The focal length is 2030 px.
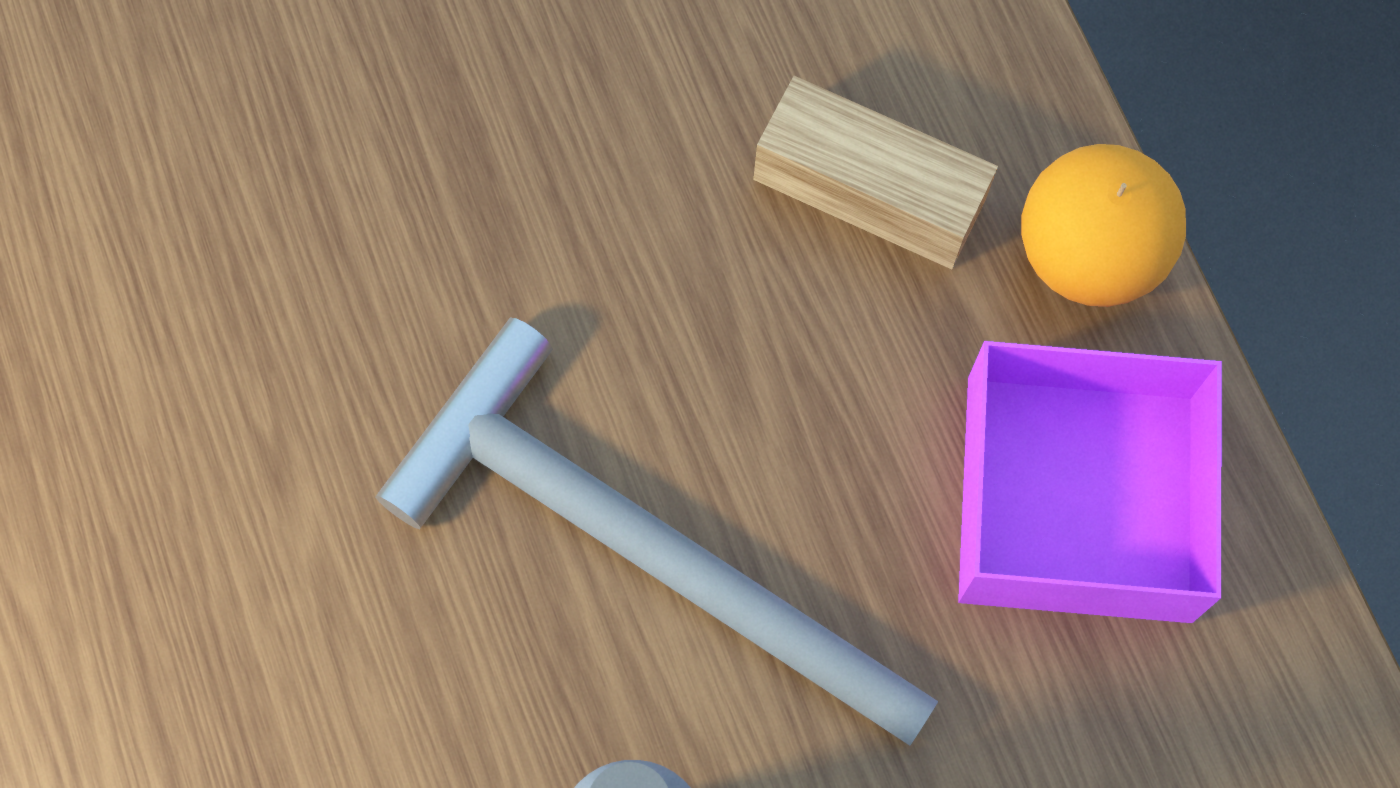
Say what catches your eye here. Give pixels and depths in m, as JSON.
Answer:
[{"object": "block", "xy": [873, 172], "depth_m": 1.008}]

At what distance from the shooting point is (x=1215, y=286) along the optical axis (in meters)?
1.92

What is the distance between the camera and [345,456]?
3.274ft

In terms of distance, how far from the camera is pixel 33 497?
0.99 m

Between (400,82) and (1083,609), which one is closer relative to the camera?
(1083,609)

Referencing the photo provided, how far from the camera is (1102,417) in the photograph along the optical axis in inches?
39.72

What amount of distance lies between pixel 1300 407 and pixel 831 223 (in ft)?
3.19

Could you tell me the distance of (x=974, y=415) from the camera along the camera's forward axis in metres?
0.98

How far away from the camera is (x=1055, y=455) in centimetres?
100.2

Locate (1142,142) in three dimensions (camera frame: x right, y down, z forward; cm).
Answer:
(42.7, -24.3, 196.3)

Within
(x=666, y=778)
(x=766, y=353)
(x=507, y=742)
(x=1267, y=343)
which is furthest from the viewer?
(x=1267, y=343)

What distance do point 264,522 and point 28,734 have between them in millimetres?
146

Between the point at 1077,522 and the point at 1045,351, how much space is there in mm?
88

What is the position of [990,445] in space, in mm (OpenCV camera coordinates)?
(143, 25, 1003)

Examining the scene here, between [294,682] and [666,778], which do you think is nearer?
[666,778]

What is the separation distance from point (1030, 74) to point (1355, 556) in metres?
0.92

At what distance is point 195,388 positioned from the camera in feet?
3.31

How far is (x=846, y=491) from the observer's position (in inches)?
39.26
